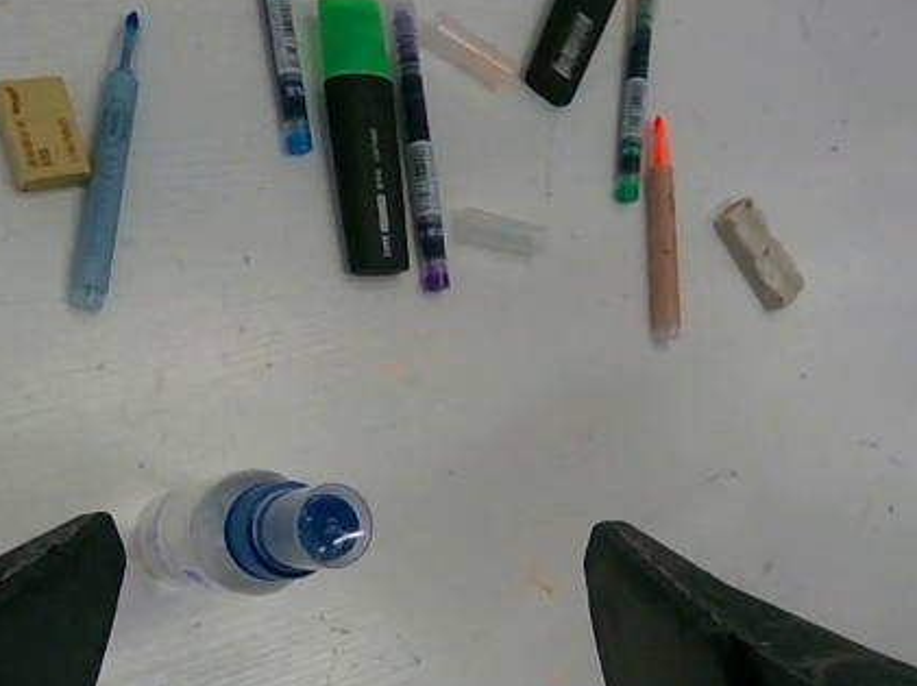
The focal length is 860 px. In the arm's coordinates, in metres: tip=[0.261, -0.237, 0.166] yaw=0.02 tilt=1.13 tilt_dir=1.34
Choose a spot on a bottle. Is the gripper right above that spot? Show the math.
Bottle: at (249, 532)
Where the gripper would land: (298, 544)
Gap right in the picture ~ -0.004 m
Gap up in the picture ~ 0.004 m
Picture right, in the arm's axes = (cos(yaw), sin(yaw)) = (cos(0.02), sin(0.02)) = (1.000, 0.020)
Picture up, in the arm's axes = (-sin(yaw), cos(yaw)) = (-0.020, 1.000)
Move = gap right * picture right + gap up * picture up = -0.004 * (1.000, 0.020) + 0.004 * (-0.020, 1.000) = (-0.004, 0.004) m
Goal = tip + move = (0.261, -0.237) + (-0.004, 0.004) = (0.257, -0.233) m
Distance to move = sqrt((-0.004)**2 + 0.004**2) = 0.006 m
Lined up (within 0.02 m)? 0.006 < 0.02, so yes
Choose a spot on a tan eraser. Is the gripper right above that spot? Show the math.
Tan eraser: at (767, 264)
Where the gripper would land: (298, 544)
Gap right in the picture ~ 0.281 m
Gap up in the picture ~ 0.148 m
Picture right, in the arm's axes = (cos(yaw), sin(yaw)) = (cos(0.02), sin(0.02)) = (1.000, 0.020)
Picture up, in the arm's axes = (-sin(yaw), cos(yaw)) = (-0.020, 1.000)
Move = gap right * picture right + gap up * picture up = 0.281 * (1.000, 0.020) + 0.148 * (-0.020, 1.000) = (0.278, 0.154) m
Goal = tip + move = (0.261, -0.237) + (0.278, 0.154) = (0.539, -0.083) m
Distance to move = sqrt(0.278**2 + 0.154**2) = 0.318 m
Lined up (within 0.02 m)? 0.318 >= 0.02, so no
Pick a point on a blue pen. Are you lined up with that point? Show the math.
Blue pen: at (99, 227)
Where the gripper would land: (298, 544)
Gap right in the picture ~ -0.026 m
Gap up in the picture ~ 0.107 m
Picture right, in the arm's axes = (cos(yaw), sin(yaw)) = (cos(0.02), sin(0.02)) = (1.000, 0.020)
Picture up, in the arm's axes = (-sin(yaw), cos(yaw)) = (-0.020, 1.000)
Move = gap right * picture right + gap up * picture up = -0.026 * (1.000, 0.020) + 0.107 * (-0.020, 1.000) = (-0.028, 0.106) m
Goal = tip + move = (0.261, -0.237) + (-0.028, 0.106) = (0.233, -0.131) m
Distance to move = sqrt((-0.028)**2 + 0.106**2) = 0.110 m
Lined up (within 0.02 m)? 0.110 >= 0.02, so no
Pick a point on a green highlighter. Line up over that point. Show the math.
Green highlighter: at (360, 94)
Where the gripper would land: (298, 544)
Gap right in the picture ~ 0.061 m
Gap up in the picture ~ 0.173 m
Picture right, in the arm's axes = (cos(yaw), sin(yaw)) = (cos(0.02), sin(0.02)) = (1.000, 0.020)
Picture up, in the arm's axes = (-sin(yaw), cos(yaw)) = (-0.020, 1.000)
Move = gap right * picture right + gap up * picture up = 0.061 * (1.000, 0.020) + 0.173 * (-0.020, 1.000) = (0.058, 0.174) m
Goal = tip + move = (0.261, -0.237) + (0.058, 0.174) = (0.319, -0.063) m
Distance to move = sqrt(0.058**2 + 0.174**2) = 0.183 m
Lined up to begin with (within 0.02 m)? 0.183 >= 0.02, so no
